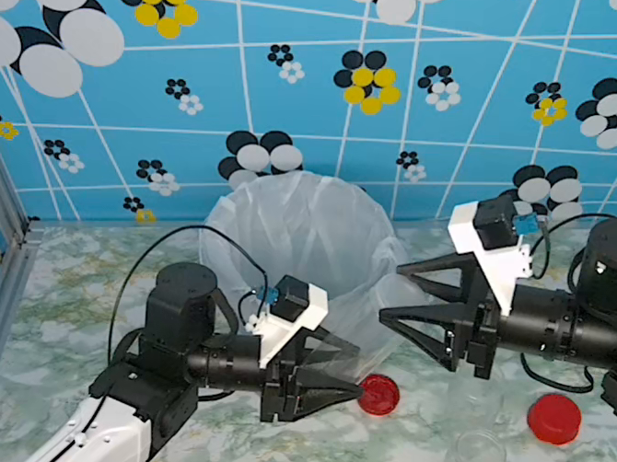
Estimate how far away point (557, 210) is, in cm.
124.9
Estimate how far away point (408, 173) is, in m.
1.19
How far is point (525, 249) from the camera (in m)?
0.53
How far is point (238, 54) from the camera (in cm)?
101.4
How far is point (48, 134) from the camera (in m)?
1.13
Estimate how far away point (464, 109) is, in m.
1.09
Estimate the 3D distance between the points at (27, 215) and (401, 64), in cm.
72.5
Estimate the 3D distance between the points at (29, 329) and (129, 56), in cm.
45.8
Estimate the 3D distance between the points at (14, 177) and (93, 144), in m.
0.17
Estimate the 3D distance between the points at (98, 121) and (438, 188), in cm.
59.7
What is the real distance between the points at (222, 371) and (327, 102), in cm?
58.1
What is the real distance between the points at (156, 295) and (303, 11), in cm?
55.3
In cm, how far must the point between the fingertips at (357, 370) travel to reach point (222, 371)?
14.2
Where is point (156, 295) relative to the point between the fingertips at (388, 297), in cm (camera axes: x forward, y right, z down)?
-1.0, -20.8, -0.2
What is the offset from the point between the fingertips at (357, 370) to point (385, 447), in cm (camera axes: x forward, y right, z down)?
26.0, 6.2, 14.2
